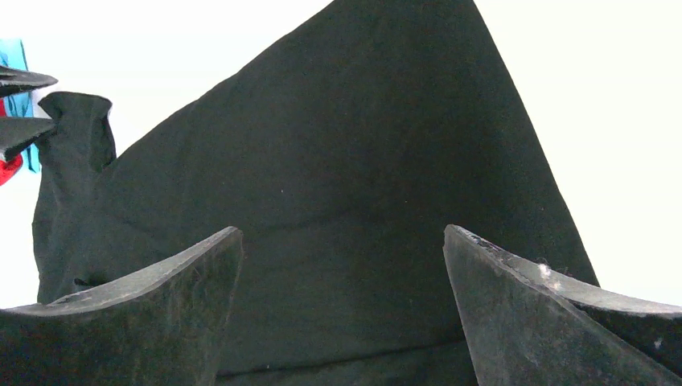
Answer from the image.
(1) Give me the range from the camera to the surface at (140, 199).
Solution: 15.8 in.
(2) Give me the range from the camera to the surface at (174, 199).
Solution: 14.7 in.
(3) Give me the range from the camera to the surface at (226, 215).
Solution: 13.3 in.
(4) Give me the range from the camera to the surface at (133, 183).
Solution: 16.1 in.
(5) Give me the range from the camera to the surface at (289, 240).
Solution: 11.9 in.
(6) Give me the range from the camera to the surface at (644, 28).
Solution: 7.4 in.
